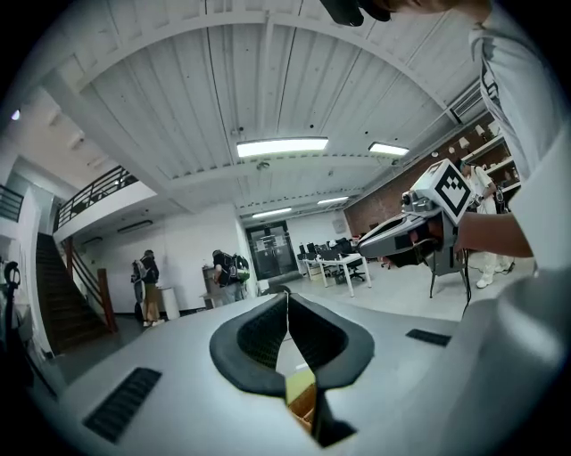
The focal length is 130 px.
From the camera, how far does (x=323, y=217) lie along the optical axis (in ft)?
17.532

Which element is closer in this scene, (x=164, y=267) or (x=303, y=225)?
(x=164, y=267)

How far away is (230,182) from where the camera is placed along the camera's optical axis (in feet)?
8.617

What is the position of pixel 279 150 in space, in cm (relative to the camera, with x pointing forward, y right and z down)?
(157.8, -8.0, -98.9)

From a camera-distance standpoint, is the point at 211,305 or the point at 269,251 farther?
the point at 269,251

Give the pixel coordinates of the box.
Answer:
(304,411)

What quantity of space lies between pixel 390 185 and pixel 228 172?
4.800 m

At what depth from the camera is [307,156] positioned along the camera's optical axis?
247.1 centimetres

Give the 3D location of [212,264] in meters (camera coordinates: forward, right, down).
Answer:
(2.864, -1.711, 0.865)

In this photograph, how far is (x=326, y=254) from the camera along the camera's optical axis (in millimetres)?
3085

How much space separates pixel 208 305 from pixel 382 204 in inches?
236.15

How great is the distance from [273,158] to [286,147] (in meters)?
0.838

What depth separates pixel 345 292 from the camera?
2.663 meters

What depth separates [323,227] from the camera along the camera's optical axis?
17.218 feet

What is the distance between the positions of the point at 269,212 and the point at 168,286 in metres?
3.341

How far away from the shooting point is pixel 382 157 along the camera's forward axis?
9.632 ft

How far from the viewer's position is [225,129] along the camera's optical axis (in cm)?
144.5

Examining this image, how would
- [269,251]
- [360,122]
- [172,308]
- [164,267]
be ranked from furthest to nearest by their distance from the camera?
[269,251], [164,267], [172,308], [360,122]

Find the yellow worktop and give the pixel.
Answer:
(299, 385)
